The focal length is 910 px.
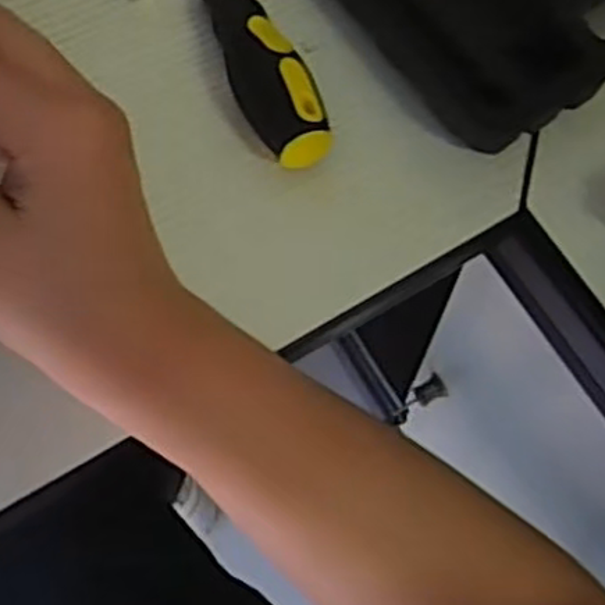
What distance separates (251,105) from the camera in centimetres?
35.0

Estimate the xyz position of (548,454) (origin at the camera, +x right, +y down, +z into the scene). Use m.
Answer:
(0.156, 0.093, 0.588)

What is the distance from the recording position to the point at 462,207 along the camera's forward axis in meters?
0.363

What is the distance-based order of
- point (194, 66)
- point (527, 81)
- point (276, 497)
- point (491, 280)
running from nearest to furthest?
point (276, 497), point (527, 81), point (194, 66), point (491, 280)

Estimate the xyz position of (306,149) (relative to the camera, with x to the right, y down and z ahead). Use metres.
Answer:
(0.002, -0.060, 0.347)

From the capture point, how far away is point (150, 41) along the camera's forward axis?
0.383 meters

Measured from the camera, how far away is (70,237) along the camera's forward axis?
245 mm

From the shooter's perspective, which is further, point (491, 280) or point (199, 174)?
point (491, 280)

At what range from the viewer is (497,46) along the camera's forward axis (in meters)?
0.354

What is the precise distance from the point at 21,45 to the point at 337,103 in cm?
15.2

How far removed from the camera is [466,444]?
0.724 m

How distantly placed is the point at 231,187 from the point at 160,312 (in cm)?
12.0

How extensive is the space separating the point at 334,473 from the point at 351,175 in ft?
0.414

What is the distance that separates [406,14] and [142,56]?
0.377 feet

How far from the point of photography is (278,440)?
0.971 ft

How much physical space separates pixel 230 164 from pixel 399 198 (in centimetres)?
7.1

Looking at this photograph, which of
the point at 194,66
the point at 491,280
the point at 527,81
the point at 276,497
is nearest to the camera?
the point at 276,497

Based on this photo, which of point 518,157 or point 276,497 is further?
point 518,157

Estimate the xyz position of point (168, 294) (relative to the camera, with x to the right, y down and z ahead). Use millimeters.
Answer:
(-39, -3, 265)

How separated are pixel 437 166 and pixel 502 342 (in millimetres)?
213

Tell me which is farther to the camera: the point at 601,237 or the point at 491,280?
the point at 491,280

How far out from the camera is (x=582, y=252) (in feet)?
1.149

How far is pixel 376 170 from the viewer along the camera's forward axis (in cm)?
37.2
